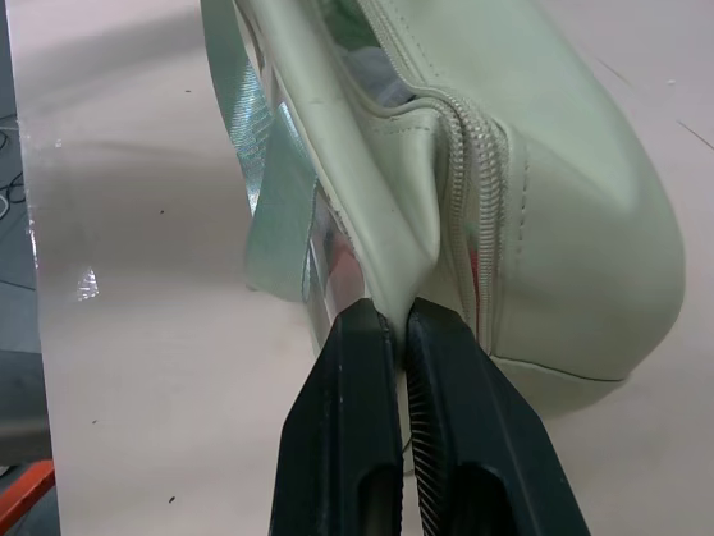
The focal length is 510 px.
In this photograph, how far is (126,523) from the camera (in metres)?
0.20

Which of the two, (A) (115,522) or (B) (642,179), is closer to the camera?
(B) (642,179)

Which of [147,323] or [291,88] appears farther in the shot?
[147,323]

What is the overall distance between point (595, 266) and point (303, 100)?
0.227 feet

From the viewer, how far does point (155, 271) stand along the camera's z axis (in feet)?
0.85

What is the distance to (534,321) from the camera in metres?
0.11

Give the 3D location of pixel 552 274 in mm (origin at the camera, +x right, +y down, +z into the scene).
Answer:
(40, 1, 104)

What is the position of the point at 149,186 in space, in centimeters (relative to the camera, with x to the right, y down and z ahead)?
(-12.4, -4.9, 29.6)

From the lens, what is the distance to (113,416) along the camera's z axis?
0.720 feet

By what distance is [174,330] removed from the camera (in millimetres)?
241

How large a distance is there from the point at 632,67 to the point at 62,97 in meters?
0.40

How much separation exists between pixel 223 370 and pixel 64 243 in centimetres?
12.7

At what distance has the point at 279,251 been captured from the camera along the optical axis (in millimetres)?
163

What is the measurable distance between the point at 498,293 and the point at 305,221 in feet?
0.17

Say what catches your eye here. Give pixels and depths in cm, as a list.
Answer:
- green pouch [554, 211]: 9.9 cm

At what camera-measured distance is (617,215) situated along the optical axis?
0.10 m

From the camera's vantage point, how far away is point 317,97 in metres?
0.10

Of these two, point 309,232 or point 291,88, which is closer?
point 291,88
